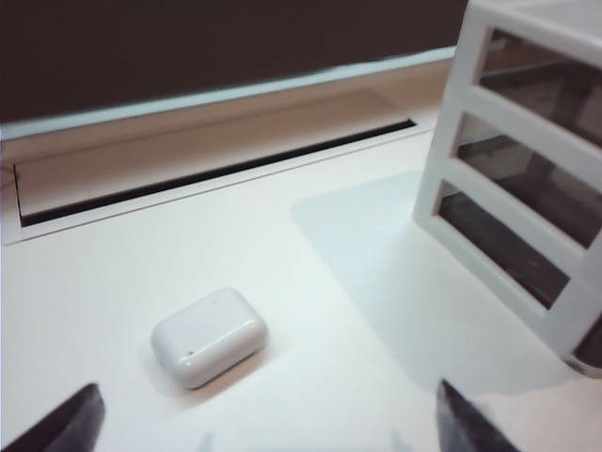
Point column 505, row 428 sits 21.4 cm from the camera.
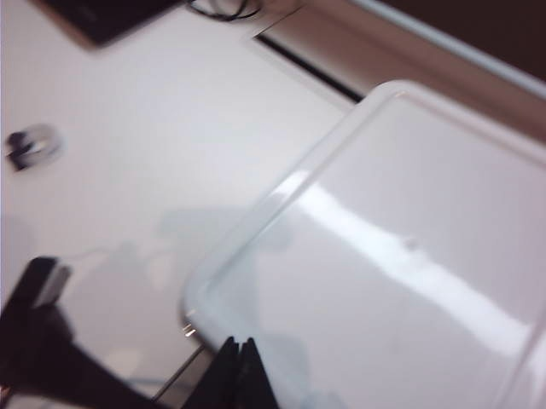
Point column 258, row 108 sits 44.7 cm from the camera.
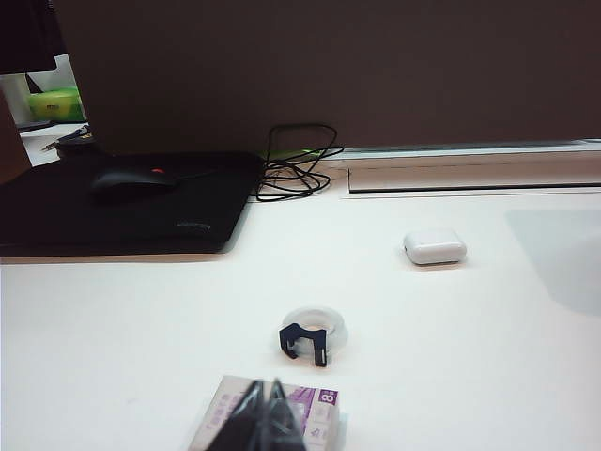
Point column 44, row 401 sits 29.5 cm from the camera.
